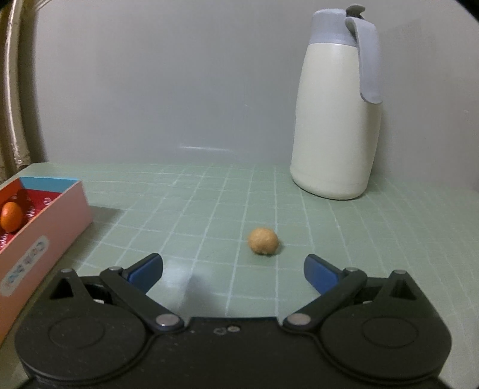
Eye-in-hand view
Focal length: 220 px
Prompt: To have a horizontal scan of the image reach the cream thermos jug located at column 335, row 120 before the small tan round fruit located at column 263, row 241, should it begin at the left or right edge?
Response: Right.

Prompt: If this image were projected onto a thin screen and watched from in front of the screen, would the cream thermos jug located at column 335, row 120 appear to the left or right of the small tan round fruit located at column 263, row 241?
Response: Right.

